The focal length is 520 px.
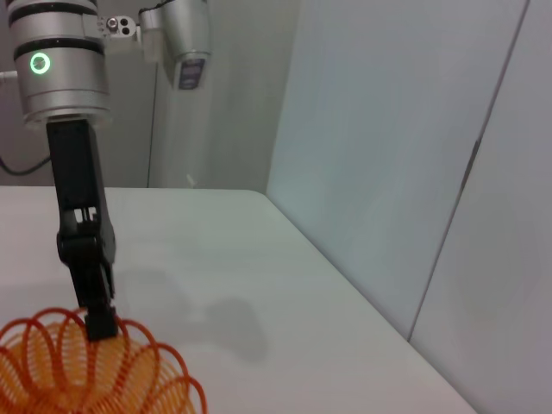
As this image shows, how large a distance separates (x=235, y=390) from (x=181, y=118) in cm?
171.6

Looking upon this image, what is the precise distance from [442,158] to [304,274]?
23.5 cm

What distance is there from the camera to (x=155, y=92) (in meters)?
2.39

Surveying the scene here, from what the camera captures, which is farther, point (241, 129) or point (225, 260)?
point (241, 129)

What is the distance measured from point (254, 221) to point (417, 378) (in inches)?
13.92

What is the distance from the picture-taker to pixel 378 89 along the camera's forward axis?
655 mm

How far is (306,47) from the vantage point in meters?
0.82

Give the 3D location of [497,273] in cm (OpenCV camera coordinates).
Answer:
(20.3, 6.2, 49.7)

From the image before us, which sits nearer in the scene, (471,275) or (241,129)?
(471,275)

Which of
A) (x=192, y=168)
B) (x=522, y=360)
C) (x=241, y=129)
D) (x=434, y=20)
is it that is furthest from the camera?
(x=192, y=168)

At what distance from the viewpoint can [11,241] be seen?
0.61 m

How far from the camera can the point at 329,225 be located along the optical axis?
0.74 m

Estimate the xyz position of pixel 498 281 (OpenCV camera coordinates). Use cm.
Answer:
(20.3, 6.9, 49.5)

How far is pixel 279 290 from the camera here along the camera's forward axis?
0.63 meters

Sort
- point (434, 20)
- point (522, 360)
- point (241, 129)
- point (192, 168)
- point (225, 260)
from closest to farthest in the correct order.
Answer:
point (522, 360)
point (434, 20)
point (225, 260)
point (241, 129)
point (192, 168)

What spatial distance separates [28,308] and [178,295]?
14.6 cm

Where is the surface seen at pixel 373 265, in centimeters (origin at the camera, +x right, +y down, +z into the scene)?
(11.4, 7.1, 65.5)

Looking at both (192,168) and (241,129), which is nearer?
(241,129)

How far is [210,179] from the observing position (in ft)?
5.80

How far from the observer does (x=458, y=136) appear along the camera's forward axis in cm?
54.0

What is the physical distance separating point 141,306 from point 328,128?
368 mm

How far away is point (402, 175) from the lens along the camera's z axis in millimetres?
612

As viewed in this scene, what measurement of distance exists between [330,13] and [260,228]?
0.33m
